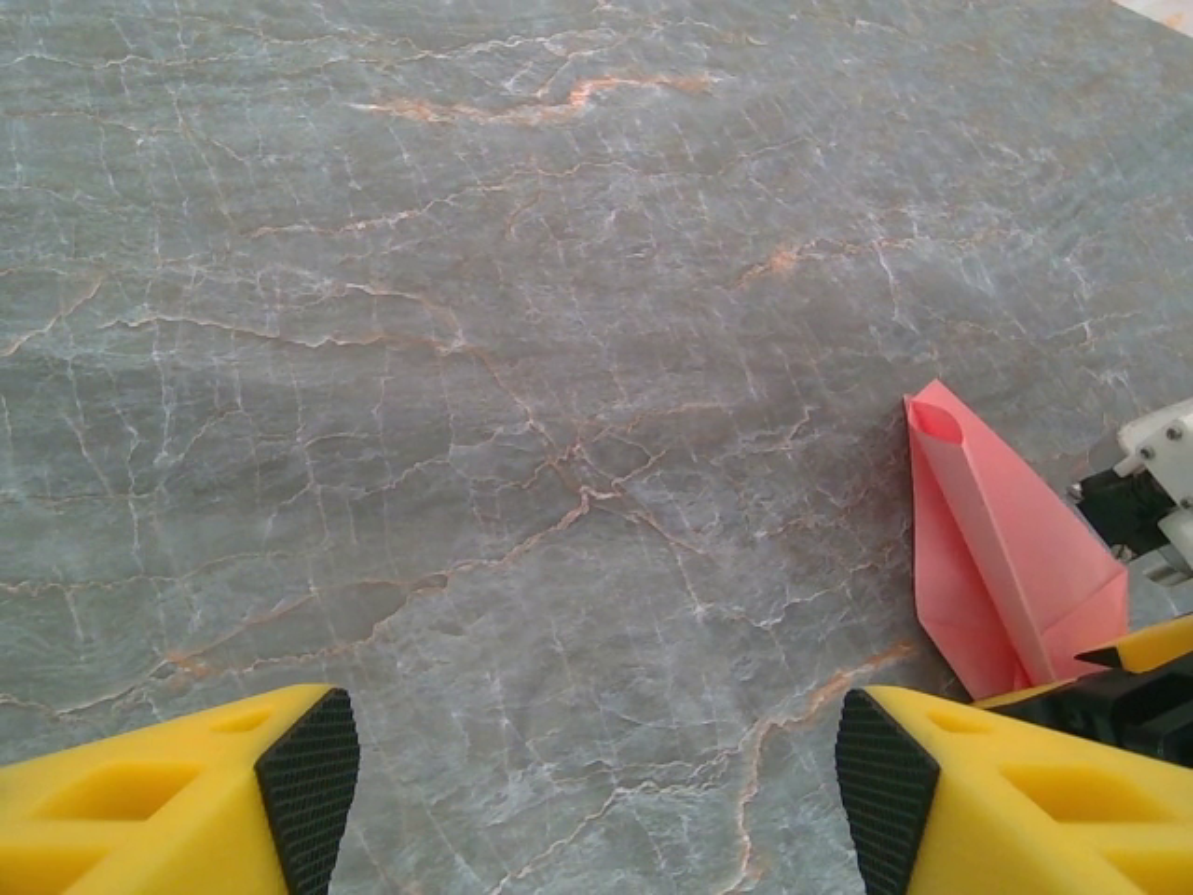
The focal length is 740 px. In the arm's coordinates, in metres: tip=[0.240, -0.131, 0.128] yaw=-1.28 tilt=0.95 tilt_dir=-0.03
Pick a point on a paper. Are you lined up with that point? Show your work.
Paper: pixel (1020, 588)
Where the gripper would land if it went straight down: (420, 753)
Offset right in the image ≈ 0.210 m
Offset up in the image ≈ 0.058 m
Image right, in the arm's axes = (cos(yaw), sin(yaw)) = (cos(-1.28), sin(-1.28)) = (0.287, -0.958)
Image up, in the arm's axes = (-sin(yaw), cos(yaw)) = (0.958, 0.287)
Move = offset right * image right + offset up * image up = 0.210 * (0.287, -0.958) + 0.058 * (0.958, 0.287) = (0.116, -0.185) m
Target = tip + move = (0.240, -0.131) + (0.116, -0.185) = (0.356, -0.316) m
Distance to move = sqrt(0.116^2 + (-0.185)^2) = 0.218 m
Lined up (within 0.02 m)? 0.218 >= 0.02, so no
